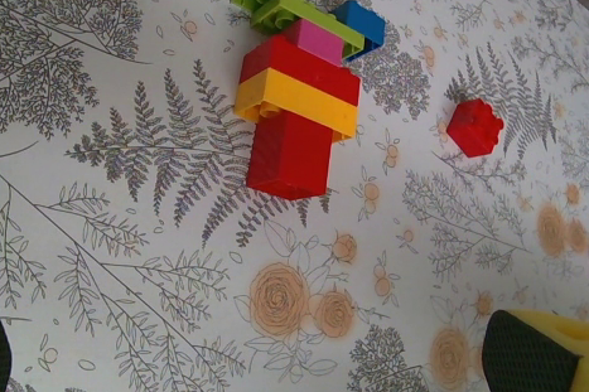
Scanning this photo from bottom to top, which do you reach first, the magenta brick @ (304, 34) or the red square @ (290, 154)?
the red square
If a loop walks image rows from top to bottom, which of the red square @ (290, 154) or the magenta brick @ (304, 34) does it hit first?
the magenta brick
